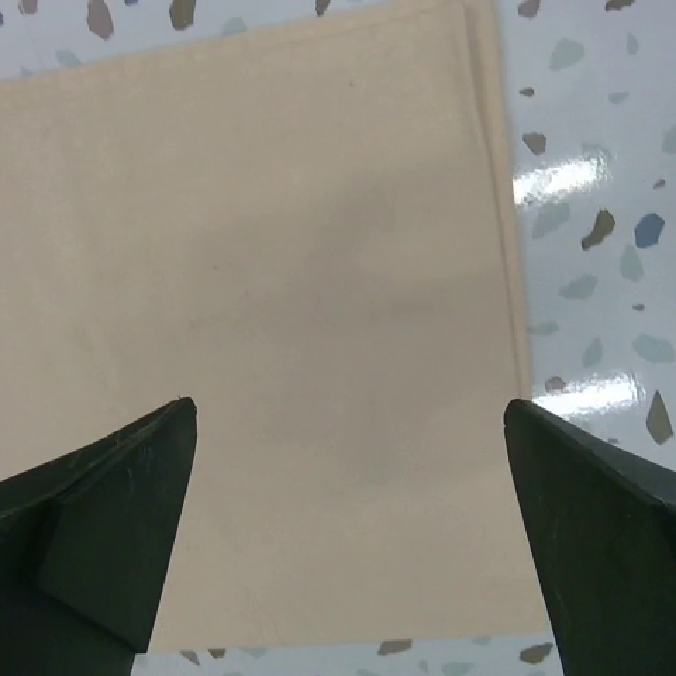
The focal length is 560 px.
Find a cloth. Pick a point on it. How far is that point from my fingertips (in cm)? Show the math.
Where the fingertips would meet: pixel (349, 413), depth: about 14.9 cm
Cloth: pixel (257, 224), depth: about 26.2 cm
Forward = object depth - fingertip depth = 26.2 - 14.9 = 11.3 cm
Right of the fingertips: about -4.5 cm
Down from the fingertips: about -7.6 cm
Straight-line distance = sqrt(forward^2 + right^2 + down^2) = sqrt(11.3^2 + (-4.5)^2 + (-7.6)^2) = 14.3 cm
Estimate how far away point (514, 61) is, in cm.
23.9
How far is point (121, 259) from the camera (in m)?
0.270
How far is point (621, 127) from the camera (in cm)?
24.1
